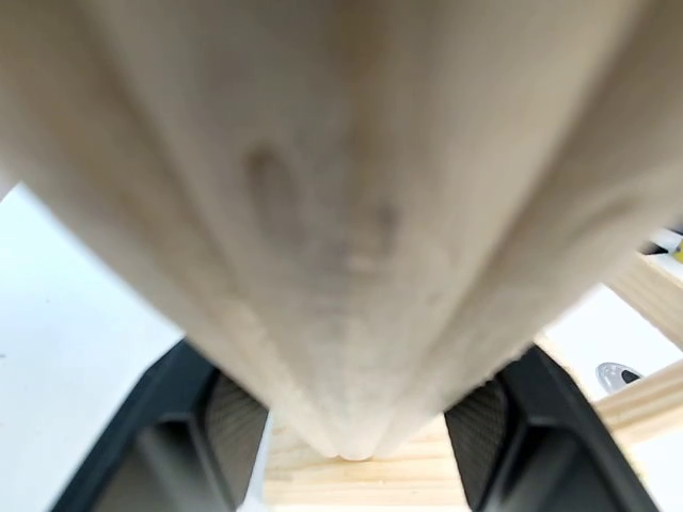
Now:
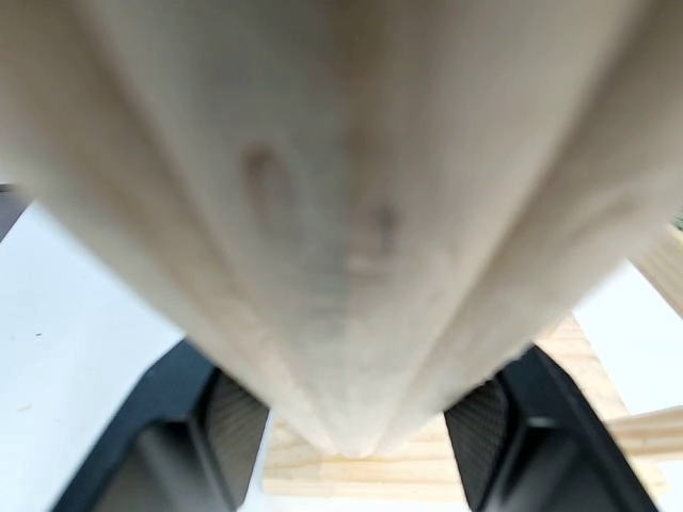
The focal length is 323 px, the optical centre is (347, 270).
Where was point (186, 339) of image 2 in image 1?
on the gripper
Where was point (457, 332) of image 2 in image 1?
moved
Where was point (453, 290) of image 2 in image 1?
moved
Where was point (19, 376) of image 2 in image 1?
out of view
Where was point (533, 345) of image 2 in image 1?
on the gripper
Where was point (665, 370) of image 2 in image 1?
[570, 330]
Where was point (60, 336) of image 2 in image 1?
[24, 349]
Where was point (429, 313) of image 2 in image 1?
moved
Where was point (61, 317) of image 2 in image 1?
[22, 332]
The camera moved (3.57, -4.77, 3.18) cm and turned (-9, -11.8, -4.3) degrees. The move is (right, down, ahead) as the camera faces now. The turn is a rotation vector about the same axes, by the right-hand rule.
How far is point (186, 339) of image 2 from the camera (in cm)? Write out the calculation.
Same point in image 1: it moves with the camera, so can't triangulate
Estimated depth ≈ 6.8 cm
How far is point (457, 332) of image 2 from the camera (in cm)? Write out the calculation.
Same point in image 1: it moved, so can't triangulate
Estimated depth ≈ 5.9 cm
